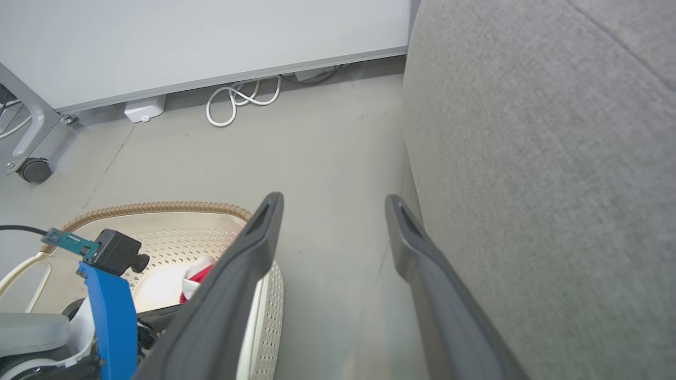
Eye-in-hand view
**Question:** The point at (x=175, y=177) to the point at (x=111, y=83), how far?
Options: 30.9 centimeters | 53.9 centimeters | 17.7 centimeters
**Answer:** 30.9 centimeters

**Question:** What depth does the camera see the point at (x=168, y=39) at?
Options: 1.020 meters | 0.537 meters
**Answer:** 0.537 meters

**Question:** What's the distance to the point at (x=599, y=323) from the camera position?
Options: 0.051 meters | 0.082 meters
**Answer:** 0.082 meters

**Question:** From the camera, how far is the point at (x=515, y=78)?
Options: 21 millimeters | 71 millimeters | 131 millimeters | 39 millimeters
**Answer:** 131 millimeters

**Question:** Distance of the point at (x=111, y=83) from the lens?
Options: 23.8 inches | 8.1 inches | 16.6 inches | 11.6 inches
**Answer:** 23.8 inches

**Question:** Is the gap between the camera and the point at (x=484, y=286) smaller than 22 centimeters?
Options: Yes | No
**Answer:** Yes

